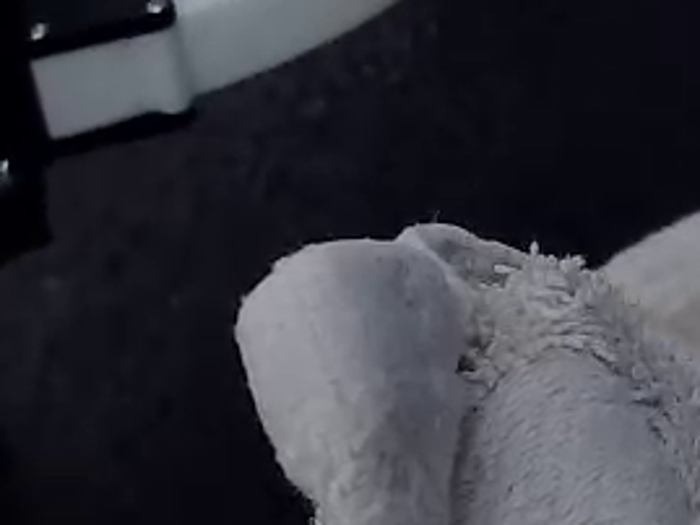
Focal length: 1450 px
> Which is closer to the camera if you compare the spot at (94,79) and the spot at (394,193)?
the spot at (94,79)
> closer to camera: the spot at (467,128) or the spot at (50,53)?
the spot at (50,53)
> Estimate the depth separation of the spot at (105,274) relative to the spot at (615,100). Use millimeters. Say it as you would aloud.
sixty-five millimetres
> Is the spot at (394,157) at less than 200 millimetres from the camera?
no
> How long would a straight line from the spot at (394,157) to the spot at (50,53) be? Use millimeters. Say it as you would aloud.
one hundred twenty-six millimetres
